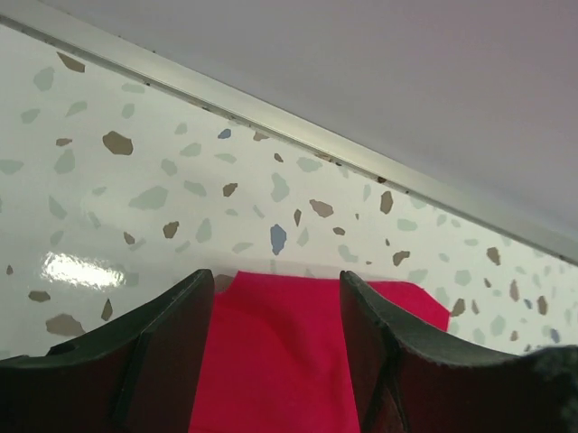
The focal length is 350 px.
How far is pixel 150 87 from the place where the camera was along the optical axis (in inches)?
9.49

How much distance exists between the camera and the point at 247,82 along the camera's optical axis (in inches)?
10.04

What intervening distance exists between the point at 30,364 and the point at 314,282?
0.216m

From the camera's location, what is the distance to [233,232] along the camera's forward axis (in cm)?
24.5

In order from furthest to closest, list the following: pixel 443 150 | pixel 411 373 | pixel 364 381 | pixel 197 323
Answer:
pixel 443 150
pixel 197 323
pixel 364 381
pixel 411 373

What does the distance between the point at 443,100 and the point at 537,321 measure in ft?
0.836

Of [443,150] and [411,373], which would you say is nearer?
[411,373]

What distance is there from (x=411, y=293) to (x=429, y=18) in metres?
0.199

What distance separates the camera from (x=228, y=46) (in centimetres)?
22.5

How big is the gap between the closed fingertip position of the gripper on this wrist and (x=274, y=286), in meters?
0.099

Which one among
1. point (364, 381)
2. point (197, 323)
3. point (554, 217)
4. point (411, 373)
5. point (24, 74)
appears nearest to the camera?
point (411, 373)

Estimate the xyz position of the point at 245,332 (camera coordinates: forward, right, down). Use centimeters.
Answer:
(23.6, -3.3, 7.6)

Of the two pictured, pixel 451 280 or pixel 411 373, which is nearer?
pixel 411 373

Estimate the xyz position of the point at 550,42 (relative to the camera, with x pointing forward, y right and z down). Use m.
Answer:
(0.164, 0.121, -0.083)

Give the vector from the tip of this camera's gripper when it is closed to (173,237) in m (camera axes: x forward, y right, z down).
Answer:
(0.082, -0.071, -0.012)

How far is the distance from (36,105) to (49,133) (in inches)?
0.76

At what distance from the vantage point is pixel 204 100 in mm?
258

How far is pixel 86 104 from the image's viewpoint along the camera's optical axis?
22.4cm

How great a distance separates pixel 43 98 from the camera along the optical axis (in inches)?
8.47

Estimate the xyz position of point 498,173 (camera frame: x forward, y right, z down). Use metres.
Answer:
(0.306, 0.179, -0.040)

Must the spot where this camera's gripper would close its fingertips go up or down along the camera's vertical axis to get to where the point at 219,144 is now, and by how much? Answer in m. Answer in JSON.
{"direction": "up", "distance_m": 0.078}

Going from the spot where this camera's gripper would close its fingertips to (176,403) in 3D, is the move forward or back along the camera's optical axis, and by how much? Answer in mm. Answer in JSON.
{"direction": "back", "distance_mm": 48}

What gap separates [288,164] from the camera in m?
0.270

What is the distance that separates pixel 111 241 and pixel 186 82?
124 millimetres

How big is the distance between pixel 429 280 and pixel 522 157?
12.2cm

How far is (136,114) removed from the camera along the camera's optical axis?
0.234 metres
